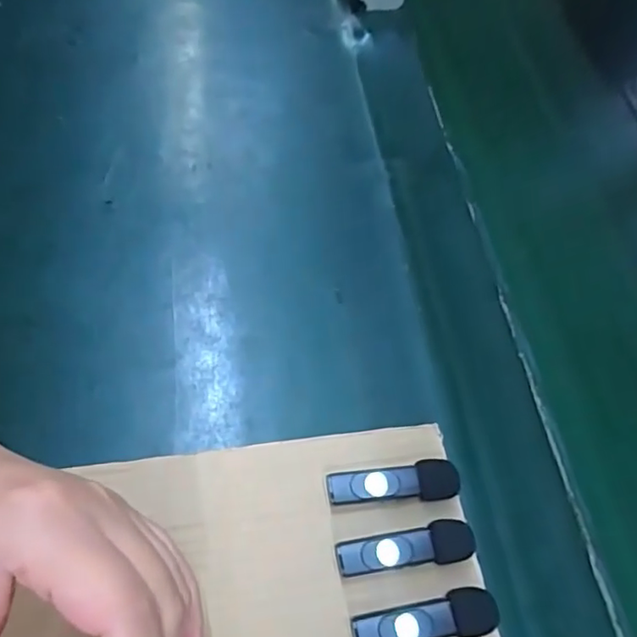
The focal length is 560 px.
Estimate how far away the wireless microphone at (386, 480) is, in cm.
28.1
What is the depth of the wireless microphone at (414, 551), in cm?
26.7
